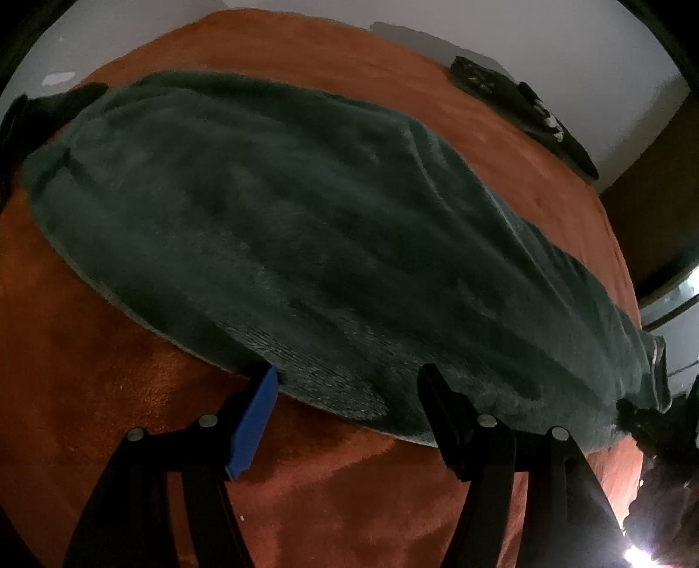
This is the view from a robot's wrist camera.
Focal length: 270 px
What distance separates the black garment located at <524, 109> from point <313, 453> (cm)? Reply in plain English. Close to 76.2 cm.
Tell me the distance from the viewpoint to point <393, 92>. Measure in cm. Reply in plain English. Approximately 30.8 cm.
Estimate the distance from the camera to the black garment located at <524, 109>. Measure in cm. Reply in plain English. Around 42.5 cm.
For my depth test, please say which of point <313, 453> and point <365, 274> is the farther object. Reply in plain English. Point <365, 274> is the more distant one.
